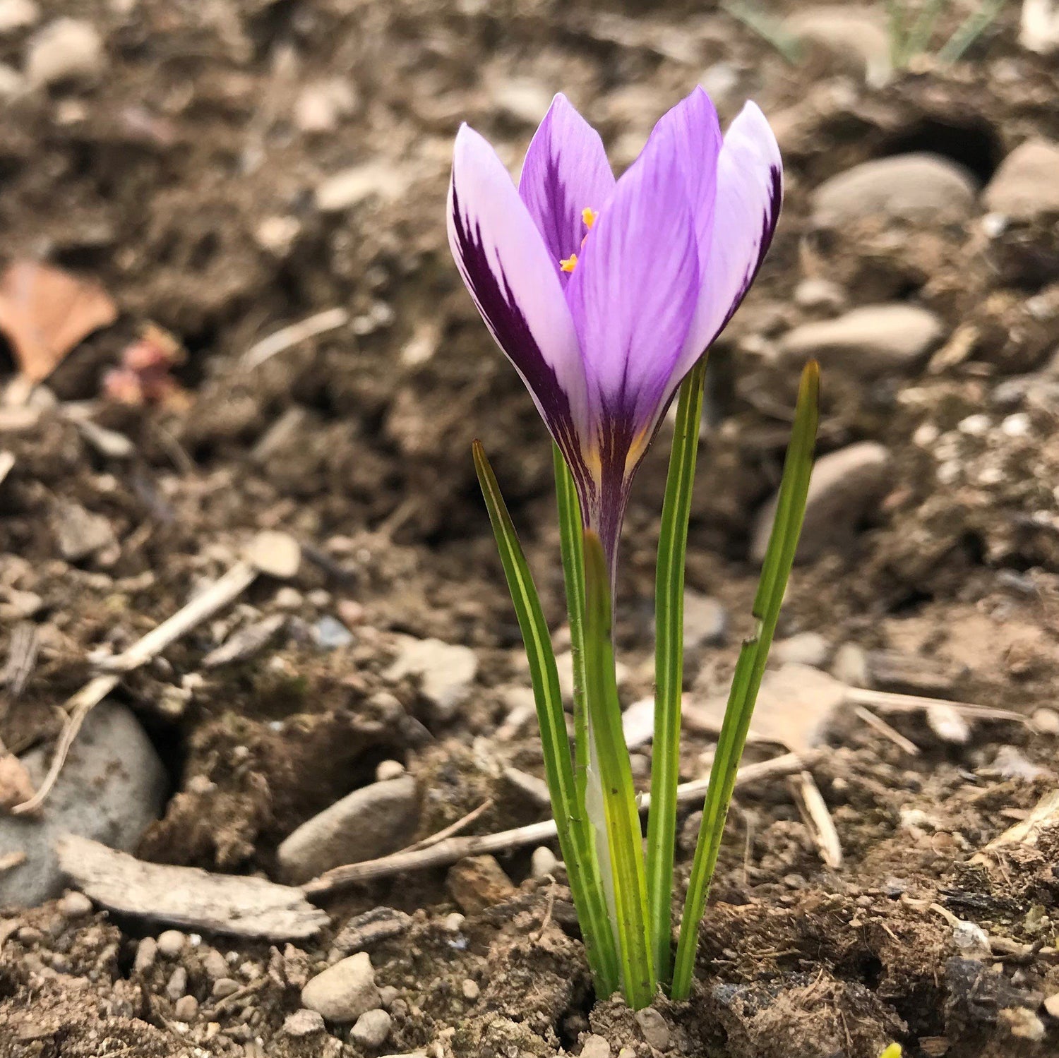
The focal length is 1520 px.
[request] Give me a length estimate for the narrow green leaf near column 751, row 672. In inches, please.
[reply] I'd put the narrow green leaf near column 751, row 672 at 2.2 in.
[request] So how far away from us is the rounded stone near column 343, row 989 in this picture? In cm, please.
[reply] 15.1 cm from the camera.
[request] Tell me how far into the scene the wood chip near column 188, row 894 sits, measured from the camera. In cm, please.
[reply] About 16.4 cm from the camera.
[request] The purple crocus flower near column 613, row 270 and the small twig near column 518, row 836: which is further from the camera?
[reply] The small twig is more distant.
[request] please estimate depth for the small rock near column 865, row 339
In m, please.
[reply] Maybe 0.220 m.
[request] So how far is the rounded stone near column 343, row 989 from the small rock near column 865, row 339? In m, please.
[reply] Just about 0.121 m.
